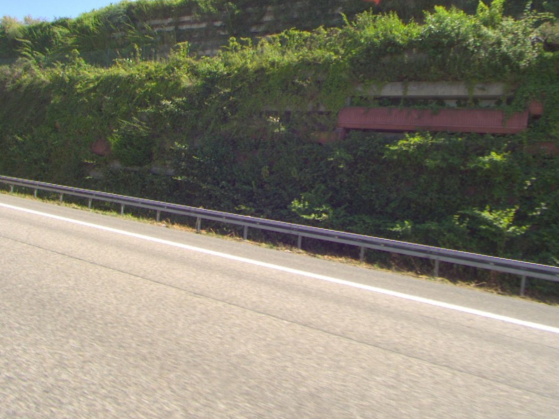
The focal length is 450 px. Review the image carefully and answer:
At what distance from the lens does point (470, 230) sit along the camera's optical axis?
554 inches

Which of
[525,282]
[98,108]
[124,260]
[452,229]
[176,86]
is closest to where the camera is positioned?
[124,260]

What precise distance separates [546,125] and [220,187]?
1152 cm

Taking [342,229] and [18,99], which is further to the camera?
[18,99]

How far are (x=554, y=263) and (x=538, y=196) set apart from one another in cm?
219

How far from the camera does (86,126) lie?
2390 centimetres

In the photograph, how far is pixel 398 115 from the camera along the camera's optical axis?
16.0m

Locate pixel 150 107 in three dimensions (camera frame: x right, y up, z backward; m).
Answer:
(-6.18, 4.69, -20.97)

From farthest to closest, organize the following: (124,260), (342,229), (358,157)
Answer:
(358,157), (342,229), (124,260)

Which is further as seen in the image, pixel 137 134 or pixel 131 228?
pixel 137 134

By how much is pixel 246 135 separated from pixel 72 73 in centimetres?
1375

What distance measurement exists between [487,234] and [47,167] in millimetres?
21100

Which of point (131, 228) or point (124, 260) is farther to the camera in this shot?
point (131, 228)

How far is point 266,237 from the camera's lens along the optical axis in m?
16.6

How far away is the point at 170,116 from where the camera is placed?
20.9m

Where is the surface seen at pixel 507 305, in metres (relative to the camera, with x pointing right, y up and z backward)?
(4.49, -1.83, -9.12)

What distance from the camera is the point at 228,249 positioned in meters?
11.9

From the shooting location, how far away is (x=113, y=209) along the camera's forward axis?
20.0 meters

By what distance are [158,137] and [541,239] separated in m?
16.1

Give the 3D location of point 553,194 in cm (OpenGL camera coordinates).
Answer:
(786, 43, -1326)

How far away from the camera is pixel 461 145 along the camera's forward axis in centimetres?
1433

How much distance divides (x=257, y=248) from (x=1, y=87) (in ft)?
83.4

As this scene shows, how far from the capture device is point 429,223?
46.5ft
